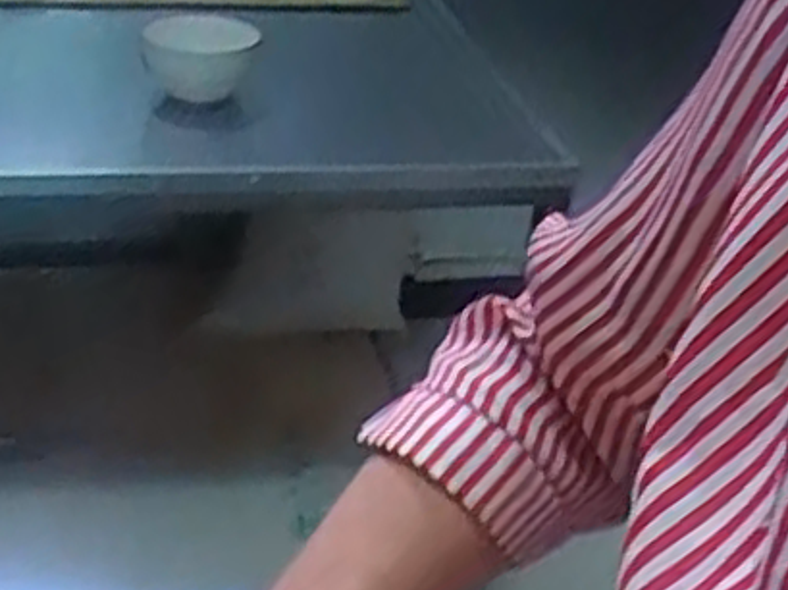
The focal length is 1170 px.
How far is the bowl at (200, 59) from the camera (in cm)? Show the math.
Edges: (141, 42), (261, 42)
Physical size ≈ 13.6 cm
Size in pixels = 261 − 141 = 120 px
Depth = focal length × physical size / size in pixels = 1170 × 13.6 / 120 = 132.6 cm
